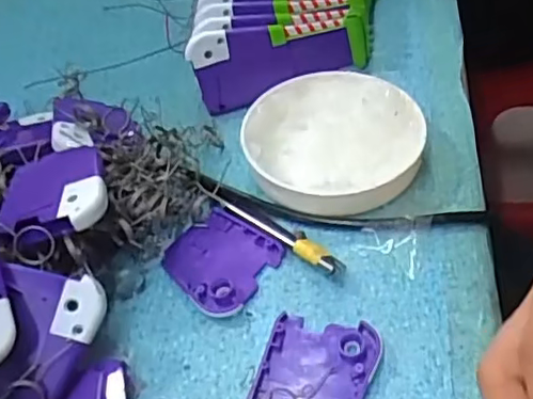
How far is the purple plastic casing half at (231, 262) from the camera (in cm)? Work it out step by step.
Opposite edges: (264, 233), (199, 309)
Physical span ≈ 5.4 cm
Span in pixels = sqrt((264 - 199)^2 + (309 - 233)^2) = 100 px
Focal length ≈ 650 px
Distance = focal length * physical span / span in pixels = 650 * 5.4 / 100 = 35.1 cm
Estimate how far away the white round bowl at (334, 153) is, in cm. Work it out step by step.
Opposite edges: (240, 141), (427, 141)
Physical span ≈ 11.2 cm
Span in pixels = 427 - 240 = 187 px
Distance = focal length * physical span / span in pixels = 650 * 11.2 / 187 = 38.9 cm
